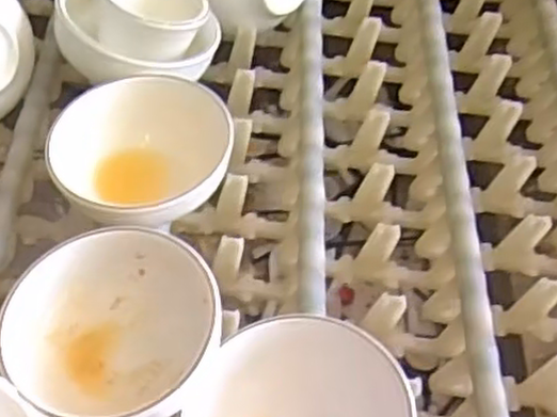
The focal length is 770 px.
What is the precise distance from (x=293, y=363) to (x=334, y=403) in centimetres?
2.9

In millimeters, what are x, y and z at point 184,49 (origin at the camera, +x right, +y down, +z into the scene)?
(-71, -116, 562)

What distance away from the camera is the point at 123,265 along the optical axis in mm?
432

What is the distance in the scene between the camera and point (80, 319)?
42.5cm

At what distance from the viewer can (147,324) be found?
0.423 meters

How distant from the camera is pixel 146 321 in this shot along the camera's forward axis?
16.74 inches

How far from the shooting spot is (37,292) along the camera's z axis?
0.408 m

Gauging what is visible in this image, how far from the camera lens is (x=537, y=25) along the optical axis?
0.708m

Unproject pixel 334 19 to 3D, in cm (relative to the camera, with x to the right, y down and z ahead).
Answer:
(4.7, -17.1, 72.1)

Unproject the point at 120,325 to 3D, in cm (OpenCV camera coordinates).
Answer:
(-9.2, 6.8, 43.4)

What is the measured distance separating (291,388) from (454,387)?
0.457ft

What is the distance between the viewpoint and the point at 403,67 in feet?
2.286

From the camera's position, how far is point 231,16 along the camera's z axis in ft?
2.044

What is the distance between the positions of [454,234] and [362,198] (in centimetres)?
7.1

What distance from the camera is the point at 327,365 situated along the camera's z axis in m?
0.410
